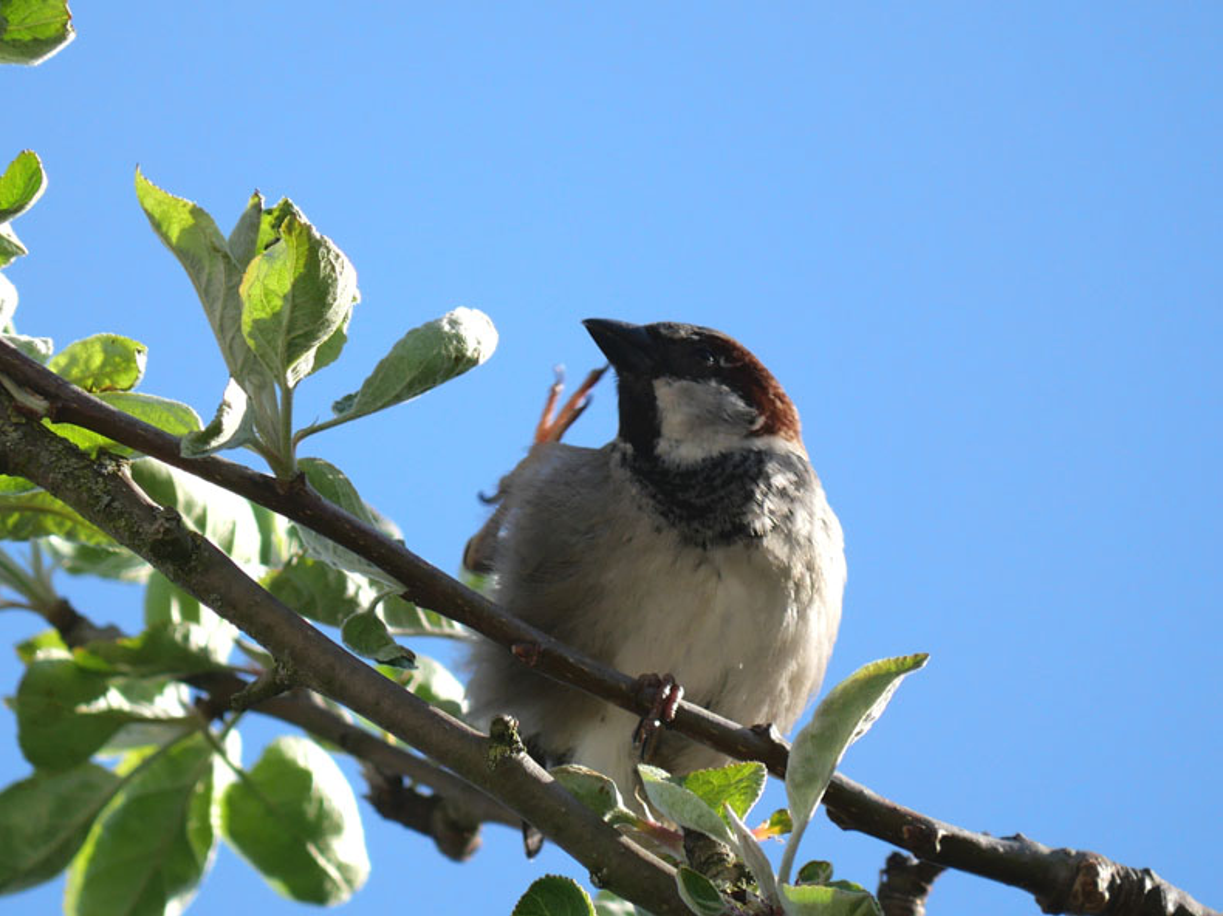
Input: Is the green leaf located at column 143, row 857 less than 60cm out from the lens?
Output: yes
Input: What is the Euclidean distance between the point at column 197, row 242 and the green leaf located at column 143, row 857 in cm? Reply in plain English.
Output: The point at column 197, row 242 and the green leaf located at column 143, row 857 are 13.9cm apart.
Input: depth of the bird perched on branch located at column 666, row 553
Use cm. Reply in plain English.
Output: Seen from the camera, the bird perched on branch located at column 666, row 553 lies at a depth of 41.1cm.
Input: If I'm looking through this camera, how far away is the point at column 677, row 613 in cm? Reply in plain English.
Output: The point at column 677, row 613 lies at roughly 40.5cm from the camera.
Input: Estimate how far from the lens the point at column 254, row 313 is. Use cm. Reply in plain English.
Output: The range from the camera to the point at column 254, row 313 is 26.1cm.
